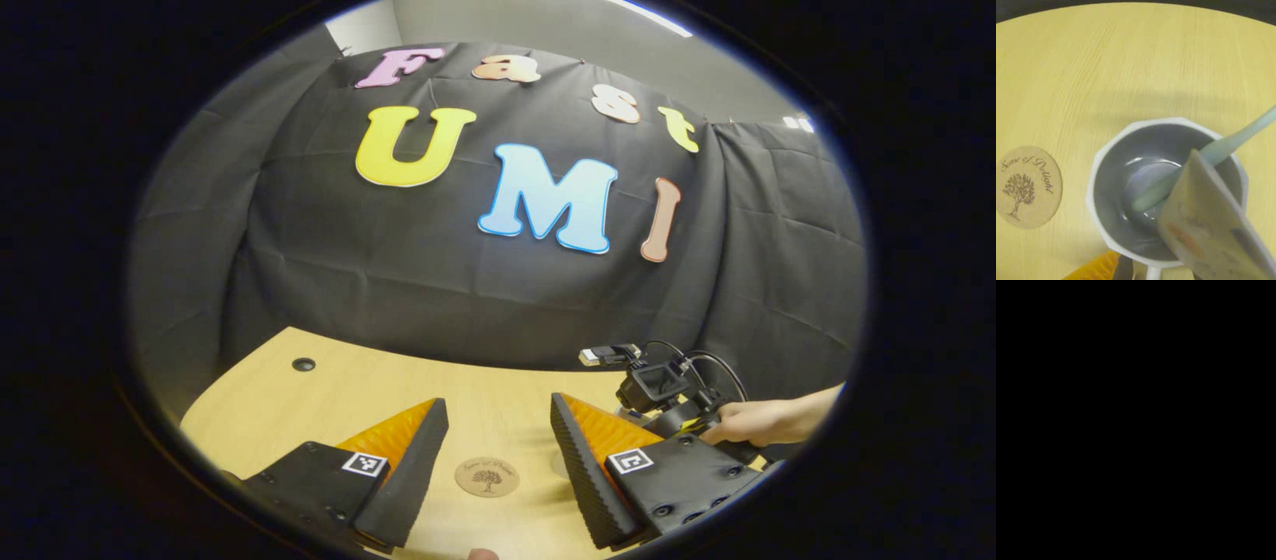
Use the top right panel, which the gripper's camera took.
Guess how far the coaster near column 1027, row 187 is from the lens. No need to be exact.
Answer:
8 inches.
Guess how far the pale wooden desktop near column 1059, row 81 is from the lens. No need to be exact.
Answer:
10 inches.
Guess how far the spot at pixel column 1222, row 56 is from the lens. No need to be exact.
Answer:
10 inches.
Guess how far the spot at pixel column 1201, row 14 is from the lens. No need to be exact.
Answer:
11 inches.
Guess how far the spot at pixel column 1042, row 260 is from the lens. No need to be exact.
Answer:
7 inches.
